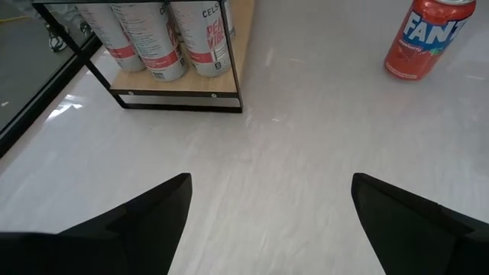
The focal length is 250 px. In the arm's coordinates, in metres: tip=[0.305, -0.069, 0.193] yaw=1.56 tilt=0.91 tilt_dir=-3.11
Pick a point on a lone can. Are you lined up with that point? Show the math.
Lone can: pixel (424, 38)
Spot straight below the gripper: (266, 250)
Offset right in the image ≈ 0.209 m
Offset up in the image ≈ 0.229 m
Image right, in the arm's axes = (cos(yaw), sin(yaw)) = (cos(1.56), sin(1.56)) = (0.011, 1.000)
Image up, in the arm's axes = (-sin(yaw), cos(yaw)) = (-1.000, 0.011)
Move = offset right × image right + offset up × image up = 0.209 × (0.011, 1.000) + 0.229 × (-1.000, 0.011) = (-0.227, 0.212) m
Target = tip + move = (0.305, -0.069) + (-0.227, 0.212) = (0.078, 0.143) m
Length of the move = √((-0.227)² + 0.212²) = 0.311 m
Lined up (within 0.02 m)? 0.311 ≥ 0.02, so no
